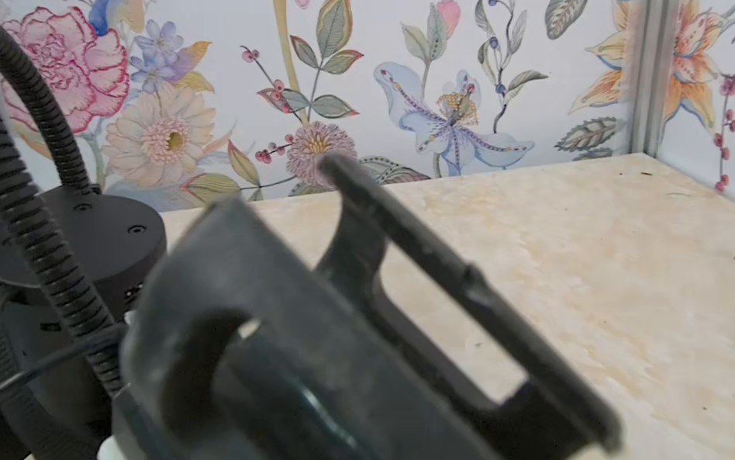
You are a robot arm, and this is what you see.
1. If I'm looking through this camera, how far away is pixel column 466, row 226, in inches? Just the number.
21
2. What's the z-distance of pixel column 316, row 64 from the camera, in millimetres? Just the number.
635
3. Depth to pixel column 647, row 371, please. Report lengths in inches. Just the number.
13
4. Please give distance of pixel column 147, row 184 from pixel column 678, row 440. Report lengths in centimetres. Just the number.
62
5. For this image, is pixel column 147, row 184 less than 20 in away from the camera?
no
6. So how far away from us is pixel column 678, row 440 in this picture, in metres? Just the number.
0.29
